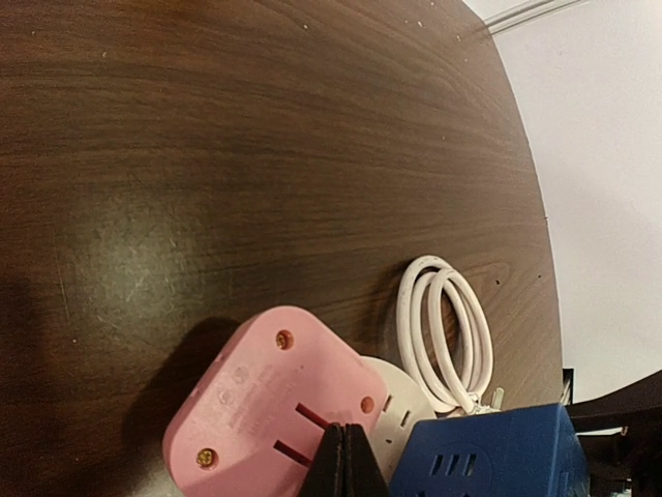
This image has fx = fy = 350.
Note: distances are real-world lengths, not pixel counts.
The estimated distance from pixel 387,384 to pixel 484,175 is 23.0 centimeters.
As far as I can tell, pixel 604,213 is 48.2 centimeters from the camera.
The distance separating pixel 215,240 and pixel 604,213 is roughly 62.7 centimeters.
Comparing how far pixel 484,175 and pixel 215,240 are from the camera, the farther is pixel 484,175.
